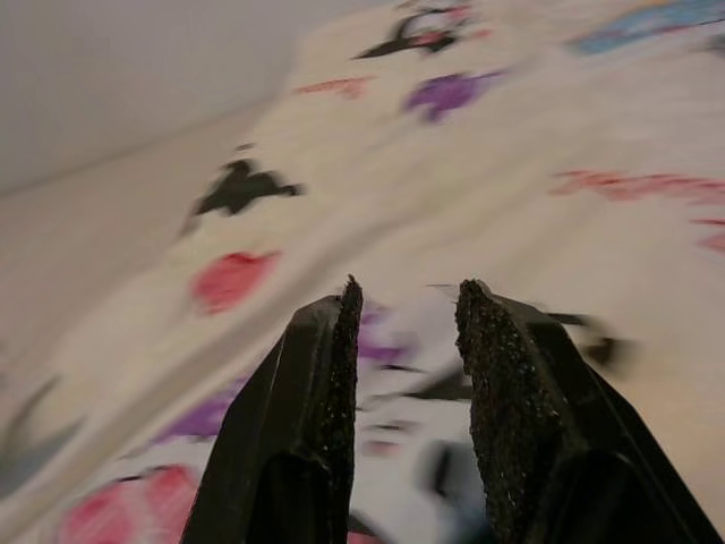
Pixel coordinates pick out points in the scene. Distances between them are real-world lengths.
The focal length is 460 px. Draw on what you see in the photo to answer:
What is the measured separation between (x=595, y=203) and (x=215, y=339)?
25.4cm

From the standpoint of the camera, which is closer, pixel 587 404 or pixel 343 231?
pixel 587 404

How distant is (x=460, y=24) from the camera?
67.9cm

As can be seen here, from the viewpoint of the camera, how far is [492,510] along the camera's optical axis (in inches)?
3.30

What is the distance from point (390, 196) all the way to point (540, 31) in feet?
1.167

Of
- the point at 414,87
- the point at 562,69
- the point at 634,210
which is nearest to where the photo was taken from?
the point at 634,210

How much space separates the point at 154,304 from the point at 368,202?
7.48 inches

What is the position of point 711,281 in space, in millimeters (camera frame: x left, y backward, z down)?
(-160, -209, 7)

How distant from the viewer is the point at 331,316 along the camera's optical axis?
0.084m

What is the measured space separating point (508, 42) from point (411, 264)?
0.416 m

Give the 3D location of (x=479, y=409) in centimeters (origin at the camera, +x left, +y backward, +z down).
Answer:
(-2.6, -9.8, 3.0)

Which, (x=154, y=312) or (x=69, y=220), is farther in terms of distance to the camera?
(x=69, y=220)

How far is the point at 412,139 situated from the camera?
446 millimetres

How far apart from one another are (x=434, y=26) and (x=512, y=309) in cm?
75.4

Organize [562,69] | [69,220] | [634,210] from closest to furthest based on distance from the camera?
[634,210] < [562,69] < [69,220]

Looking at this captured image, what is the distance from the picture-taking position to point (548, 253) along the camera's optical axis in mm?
260

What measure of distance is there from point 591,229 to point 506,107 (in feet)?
0.682

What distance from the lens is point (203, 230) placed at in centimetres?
45.4

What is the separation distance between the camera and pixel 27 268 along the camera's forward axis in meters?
0.785

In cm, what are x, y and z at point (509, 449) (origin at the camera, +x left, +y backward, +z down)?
(-2.5, -7.7, 3.0)

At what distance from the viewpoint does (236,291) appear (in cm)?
33.8

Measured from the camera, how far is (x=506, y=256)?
0.269 metres

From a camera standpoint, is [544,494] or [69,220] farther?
[69,220]
